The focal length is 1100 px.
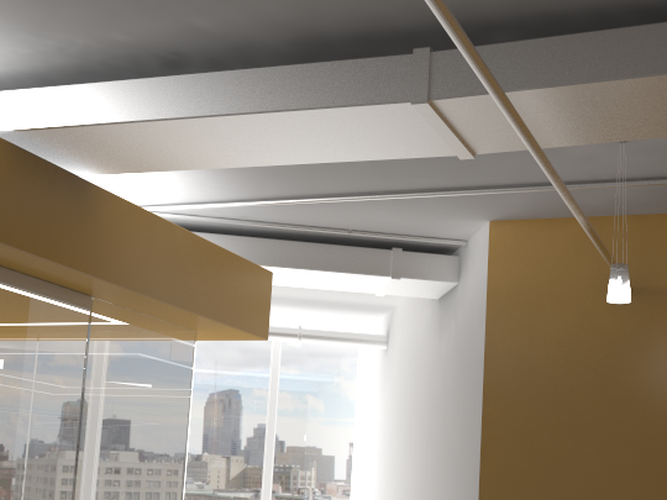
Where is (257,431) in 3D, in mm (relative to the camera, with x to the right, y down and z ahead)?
(-1253, 2992, 17912)

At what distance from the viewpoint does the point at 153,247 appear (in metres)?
9.10

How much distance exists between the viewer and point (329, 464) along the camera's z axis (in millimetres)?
17931

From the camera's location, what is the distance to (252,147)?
24.3ft

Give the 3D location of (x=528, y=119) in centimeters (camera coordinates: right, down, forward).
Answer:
(115, -77, 655)

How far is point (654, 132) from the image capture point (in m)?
6.69

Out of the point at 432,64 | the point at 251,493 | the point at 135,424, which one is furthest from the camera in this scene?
the point at 251,493

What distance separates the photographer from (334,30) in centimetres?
667

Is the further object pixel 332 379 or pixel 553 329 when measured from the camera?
pixel 332 379

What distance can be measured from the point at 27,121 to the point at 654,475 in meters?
6.01

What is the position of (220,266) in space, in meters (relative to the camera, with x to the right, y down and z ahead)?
(-1.04, 0.15, 10.13)

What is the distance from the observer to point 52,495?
8511 mm

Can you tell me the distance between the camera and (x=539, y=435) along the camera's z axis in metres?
9.98

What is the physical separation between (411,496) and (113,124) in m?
7.41

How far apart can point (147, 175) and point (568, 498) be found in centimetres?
478

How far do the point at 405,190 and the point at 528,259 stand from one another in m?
1.47

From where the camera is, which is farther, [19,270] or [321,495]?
[321,495]

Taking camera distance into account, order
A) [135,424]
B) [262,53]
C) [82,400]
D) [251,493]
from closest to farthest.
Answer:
[262,53] < [82,400] < [135,424] < [251,493]

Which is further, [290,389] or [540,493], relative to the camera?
[290,389]

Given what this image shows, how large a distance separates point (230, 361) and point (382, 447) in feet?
12.2

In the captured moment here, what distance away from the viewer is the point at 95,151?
25.5 ft

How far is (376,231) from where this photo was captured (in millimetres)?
11349

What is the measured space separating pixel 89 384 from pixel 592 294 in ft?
15.1
